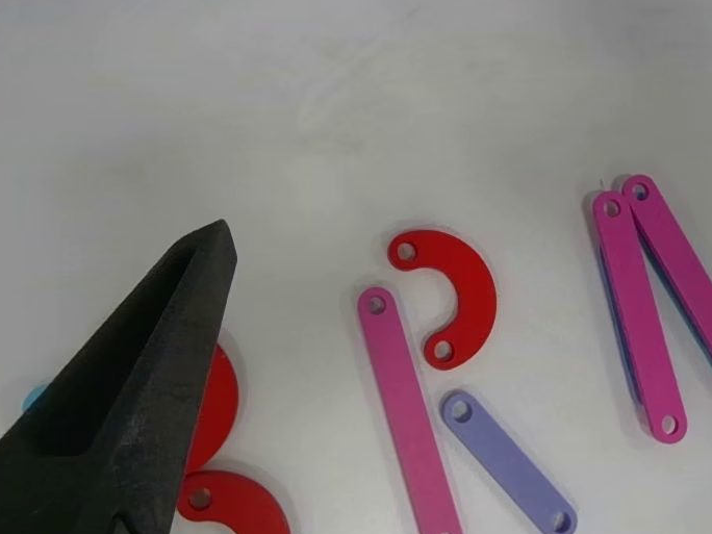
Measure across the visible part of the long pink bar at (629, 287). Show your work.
Real size ≈ 13.0 cm
Opposite edges: (604, 191), (670, 442)
Apparent size = √((670 − 604)² + (442 − 191)²) = 260 px
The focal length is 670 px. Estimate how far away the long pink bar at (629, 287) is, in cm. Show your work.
Depth = focal length × real size ÷ apparent size = 670 × 13.0 ÷ 260 = 33.5 cm
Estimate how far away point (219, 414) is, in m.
0.290
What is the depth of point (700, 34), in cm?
39.1
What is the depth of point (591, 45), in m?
0.373
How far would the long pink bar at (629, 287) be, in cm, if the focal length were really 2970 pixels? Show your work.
Depth = focal length × real size ÷ apparent size = 2970 × 13.0 ÷ 260 = 148.5 cm
